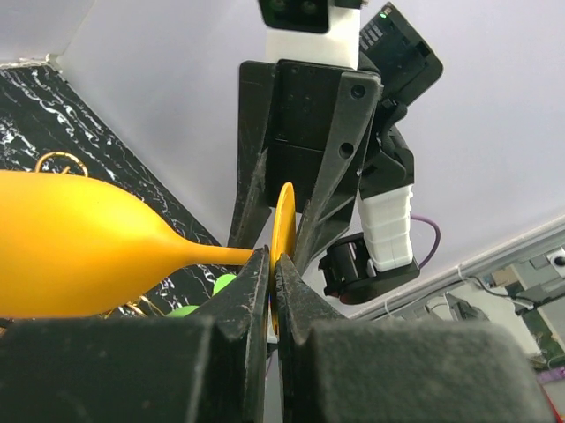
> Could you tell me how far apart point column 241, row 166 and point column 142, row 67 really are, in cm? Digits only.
75.4
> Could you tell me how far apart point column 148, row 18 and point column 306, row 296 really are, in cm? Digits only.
86.4
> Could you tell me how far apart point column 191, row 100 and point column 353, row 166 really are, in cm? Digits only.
69.5
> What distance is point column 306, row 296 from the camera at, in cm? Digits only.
9.3
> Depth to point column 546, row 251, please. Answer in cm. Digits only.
75.3
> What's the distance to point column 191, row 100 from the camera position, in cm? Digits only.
81.6
